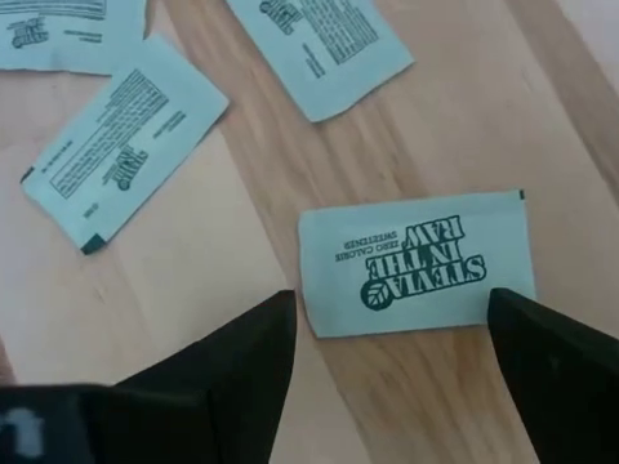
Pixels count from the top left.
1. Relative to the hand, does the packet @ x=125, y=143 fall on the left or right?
Left, judging by the image.
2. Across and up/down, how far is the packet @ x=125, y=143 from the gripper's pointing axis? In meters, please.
Move 0.080 m to the left and 0.039 m up.
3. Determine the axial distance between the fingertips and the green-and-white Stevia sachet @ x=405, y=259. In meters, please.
0.011 m in the pointing direction.
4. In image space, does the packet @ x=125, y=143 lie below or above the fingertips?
The packet @ x=125, y=143 appears above the fingertips in the camera image.
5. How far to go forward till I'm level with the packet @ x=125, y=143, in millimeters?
Roughly 30 mm.
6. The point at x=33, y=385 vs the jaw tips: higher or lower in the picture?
In the picture, the point at x=33, y=385 appears lower than the jaw tips.
